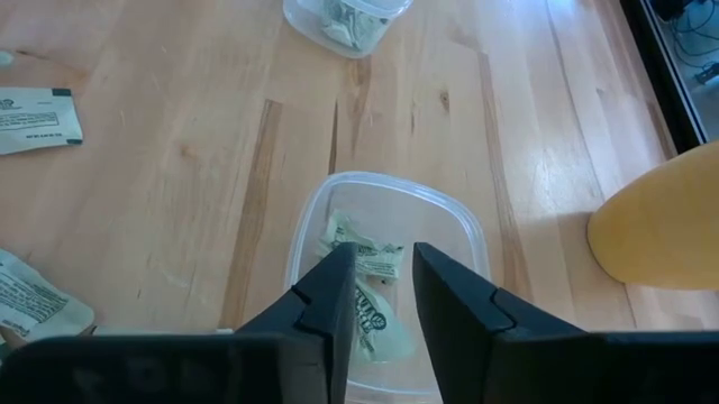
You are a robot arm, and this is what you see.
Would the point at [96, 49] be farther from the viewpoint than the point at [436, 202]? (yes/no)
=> yes
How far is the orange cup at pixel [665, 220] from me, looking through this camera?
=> From the viewpoint of this photo, the orange cup at pixel [665, 220] is 21.4 cm away.
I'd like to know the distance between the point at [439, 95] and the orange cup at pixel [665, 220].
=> The direct distance between the point at [439, 95] and the orange cup at pixel [665, 220] works out to 16.2 cm.
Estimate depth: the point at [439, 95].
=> Measured from the camera, the point at [439, 95] is 27.5 cm away.
